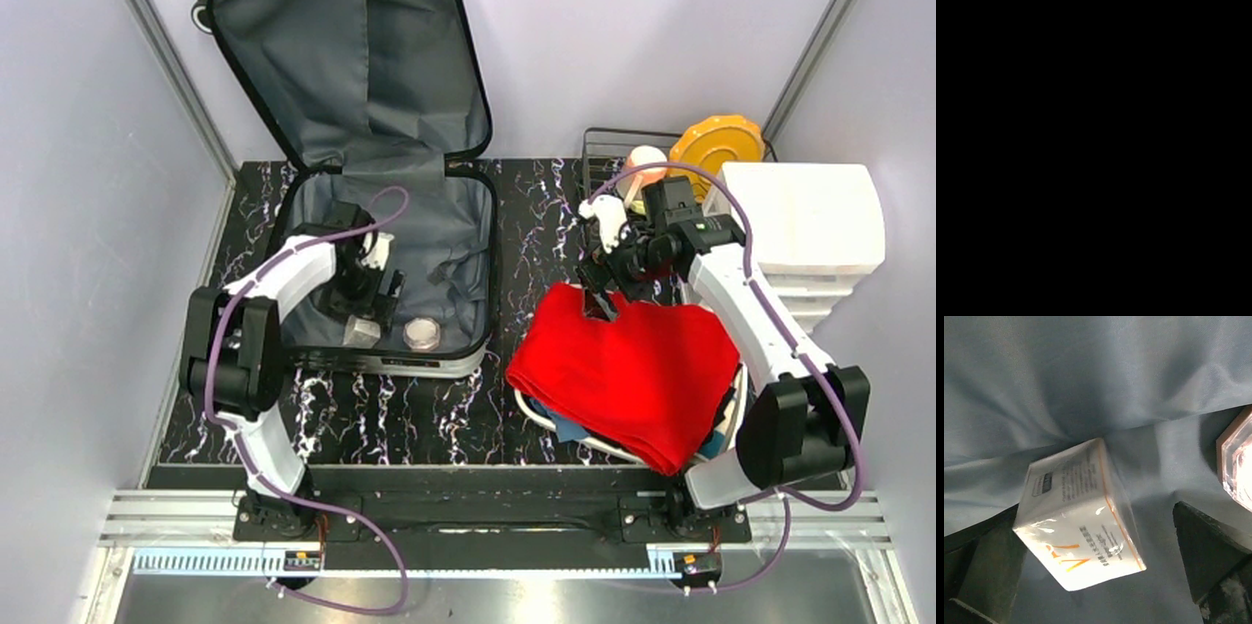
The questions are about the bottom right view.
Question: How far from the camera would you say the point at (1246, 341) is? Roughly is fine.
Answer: ~10 centimeters

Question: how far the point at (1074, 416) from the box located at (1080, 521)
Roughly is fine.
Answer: ~5 centimeters

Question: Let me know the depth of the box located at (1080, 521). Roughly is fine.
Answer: ~10 centimeters

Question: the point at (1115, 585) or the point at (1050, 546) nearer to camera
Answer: The point at (1050, 546)

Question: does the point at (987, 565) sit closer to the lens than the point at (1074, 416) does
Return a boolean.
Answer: True

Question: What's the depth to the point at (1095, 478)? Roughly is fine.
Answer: ~11 centimeters

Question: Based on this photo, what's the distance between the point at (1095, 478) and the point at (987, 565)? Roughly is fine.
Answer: ~5 centimeters

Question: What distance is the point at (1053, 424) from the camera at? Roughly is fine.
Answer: ~12 centimeters

